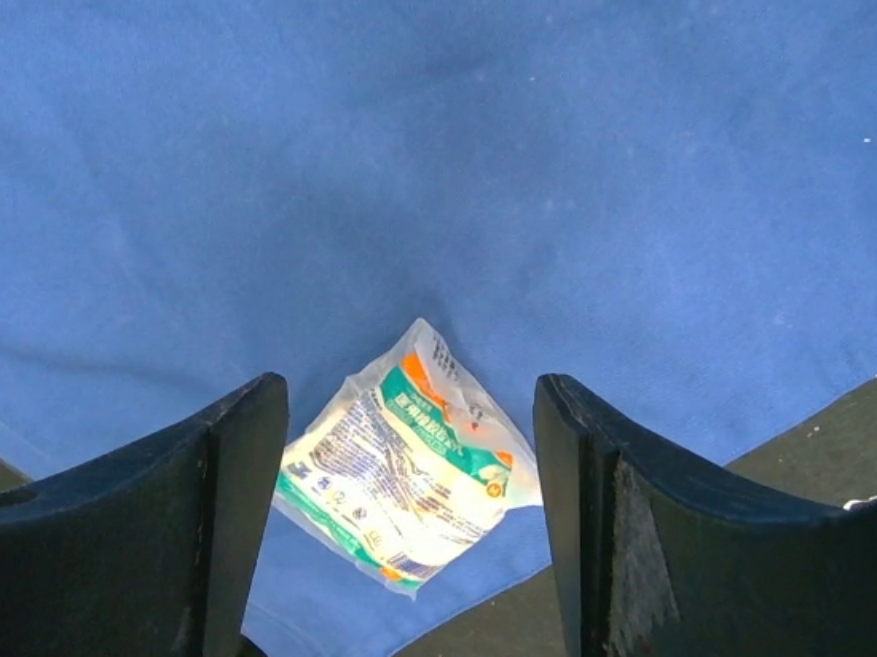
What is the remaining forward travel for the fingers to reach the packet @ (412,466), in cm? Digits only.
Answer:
2.0
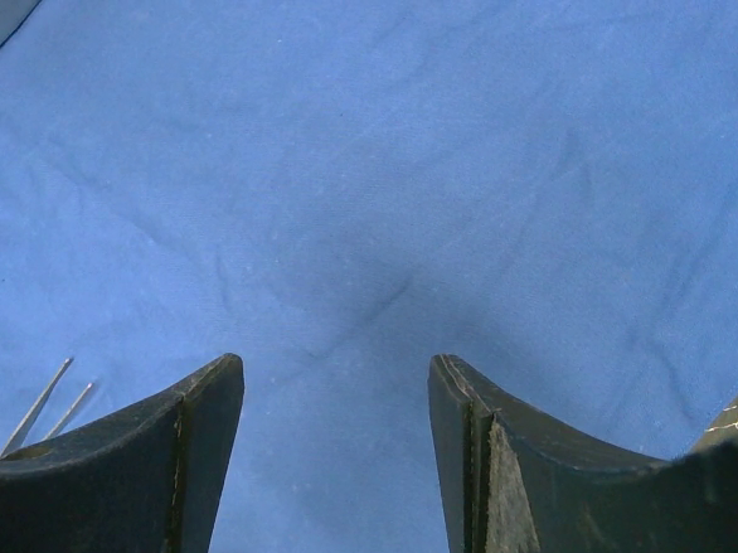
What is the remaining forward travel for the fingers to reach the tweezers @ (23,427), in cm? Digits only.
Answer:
4.2
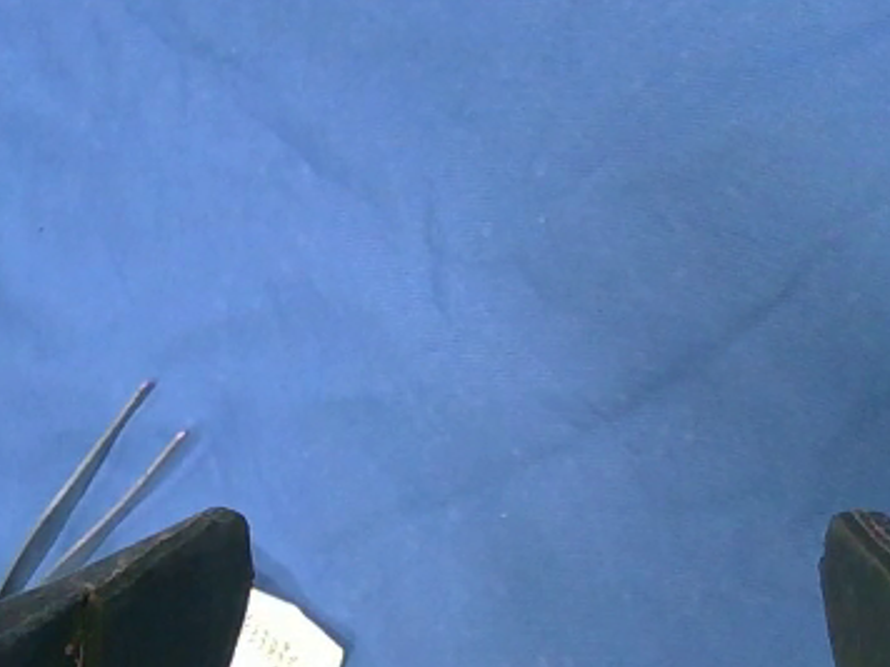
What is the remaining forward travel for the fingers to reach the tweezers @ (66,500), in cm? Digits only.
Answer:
9.0
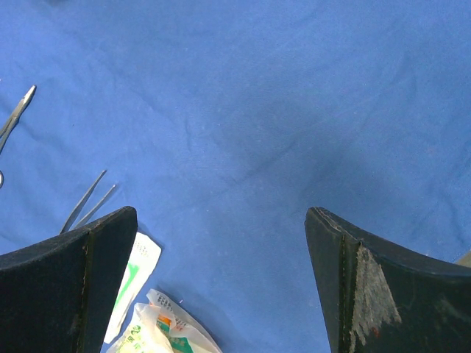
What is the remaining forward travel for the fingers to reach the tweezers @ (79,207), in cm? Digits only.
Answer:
8.9
